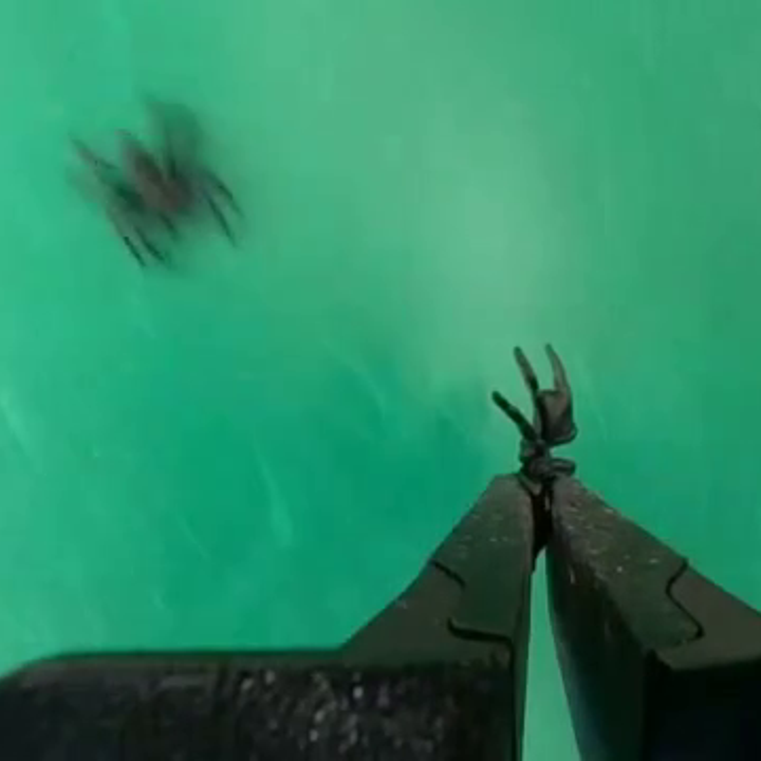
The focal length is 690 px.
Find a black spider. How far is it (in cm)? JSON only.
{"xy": [161, 187], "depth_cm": 14.6}
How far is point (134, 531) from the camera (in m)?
0.145
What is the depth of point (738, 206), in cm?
16.4
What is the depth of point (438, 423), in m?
0.155
